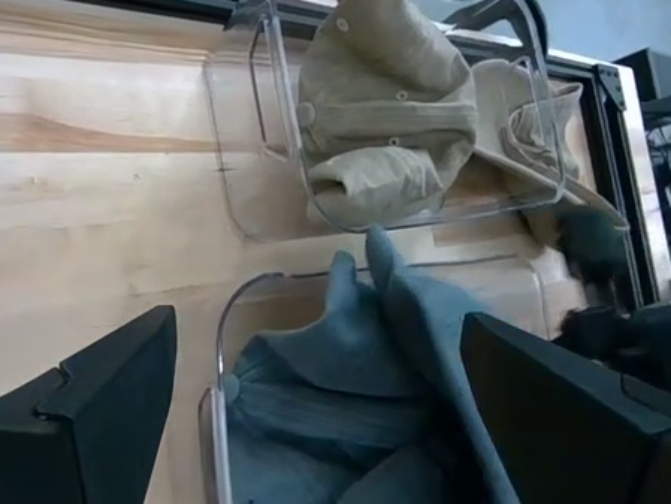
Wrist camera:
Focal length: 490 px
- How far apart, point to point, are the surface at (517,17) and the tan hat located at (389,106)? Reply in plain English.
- About 0.292 m.
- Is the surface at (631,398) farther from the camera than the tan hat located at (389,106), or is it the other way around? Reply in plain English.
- I'd go with the tan hat located at (389,106).
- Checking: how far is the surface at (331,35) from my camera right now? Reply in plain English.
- 0.317 m, roughly.
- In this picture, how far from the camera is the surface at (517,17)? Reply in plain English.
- 0.523 m or so.
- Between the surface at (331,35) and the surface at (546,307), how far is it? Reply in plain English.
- It's about 0.387 m.
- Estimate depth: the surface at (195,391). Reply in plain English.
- I'd say 0.296 m.
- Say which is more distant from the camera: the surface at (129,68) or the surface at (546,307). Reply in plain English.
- It's the surface at (546,307).
